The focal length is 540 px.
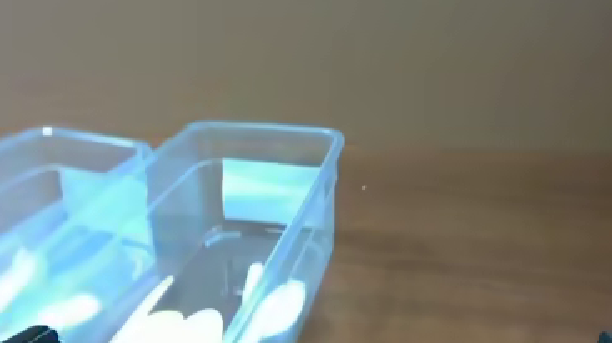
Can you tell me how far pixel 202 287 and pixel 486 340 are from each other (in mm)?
207

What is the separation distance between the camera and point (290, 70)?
0.610m

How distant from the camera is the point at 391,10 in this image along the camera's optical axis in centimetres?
55.7

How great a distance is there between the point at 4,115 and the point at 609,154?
0.742 m

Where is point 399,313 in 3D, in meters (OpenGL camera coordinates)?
(0.066, -0.099, -0.377)

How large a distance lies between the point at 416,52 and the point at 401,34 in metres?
0.026

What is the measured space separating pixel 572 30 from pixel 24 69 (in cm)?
63.4

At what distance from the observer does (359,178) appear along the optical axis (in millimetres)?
560

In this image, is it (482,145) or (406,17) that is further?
(482,145)

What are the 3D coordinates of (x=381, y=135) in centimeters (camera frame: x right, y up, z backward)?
(8.8, 4.2, -62.8)

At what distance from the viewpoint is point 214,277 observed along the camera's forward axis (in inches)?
16.71

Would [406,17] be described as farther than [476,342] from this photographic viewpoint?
Yes

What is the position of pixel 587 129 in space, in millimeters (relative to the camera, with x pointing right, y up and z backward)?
(309, 47, -576)

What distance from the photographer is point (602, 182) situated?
52.8 centimetres

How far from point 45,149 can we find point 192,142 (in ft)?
0.404

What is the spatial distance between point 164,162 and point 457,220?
256 mm

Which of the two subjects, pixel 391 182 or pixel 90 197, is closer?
pixel 90 197

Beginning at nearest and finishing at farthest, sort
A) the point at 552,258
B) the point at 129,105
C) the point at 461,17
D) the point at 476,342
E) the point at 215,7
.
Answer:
the point at 476,342, the point at 552,258, the point at 461,17, the point at 215,7, the point at 129,105

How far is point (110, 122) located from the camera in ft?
2.259

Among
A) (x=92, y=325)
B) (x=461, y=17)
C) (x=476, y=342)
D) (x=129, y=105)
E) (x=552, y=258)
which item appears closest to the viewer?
(x=476, y=342)

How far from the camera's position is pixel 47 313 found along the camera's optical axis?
1.188 ft

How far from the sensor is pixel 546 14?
52.9cm

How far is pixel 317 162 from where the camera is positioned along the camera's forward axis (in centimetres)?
42.8
